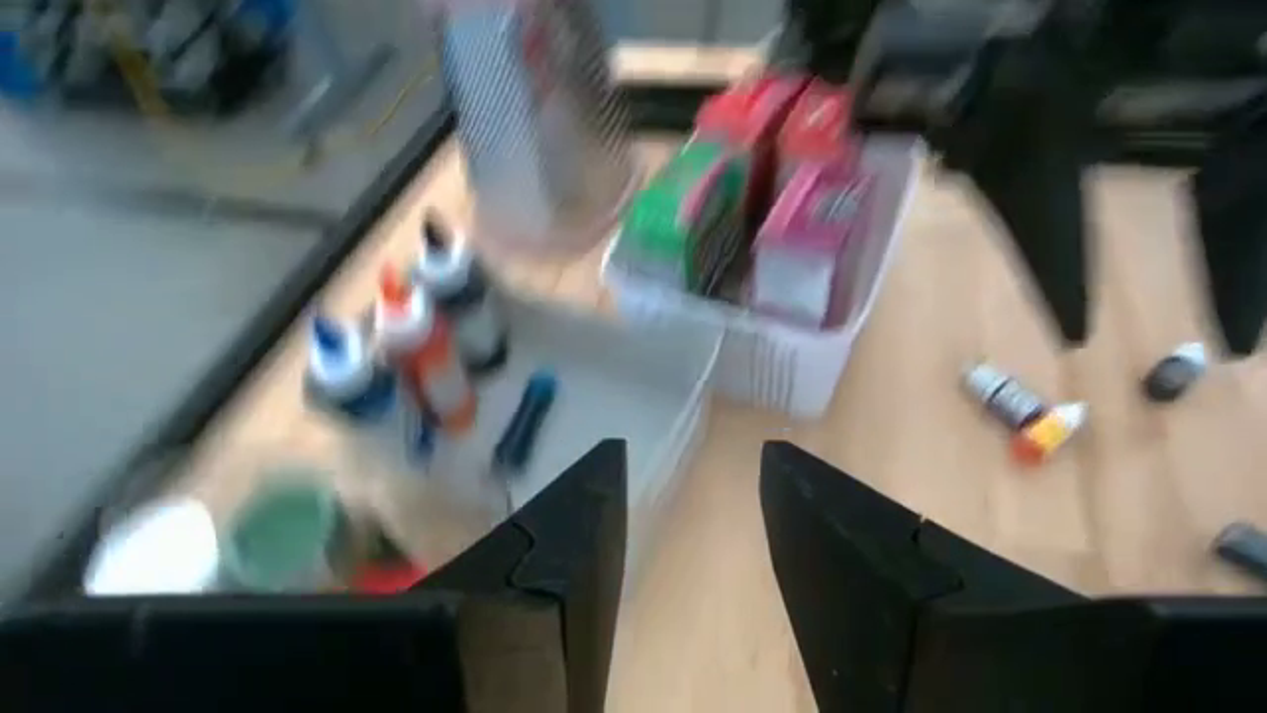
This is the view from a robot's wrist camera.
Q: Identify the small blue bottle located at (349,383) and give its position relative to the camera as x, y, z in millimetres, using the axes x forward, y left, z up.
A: [323, 147, -11]
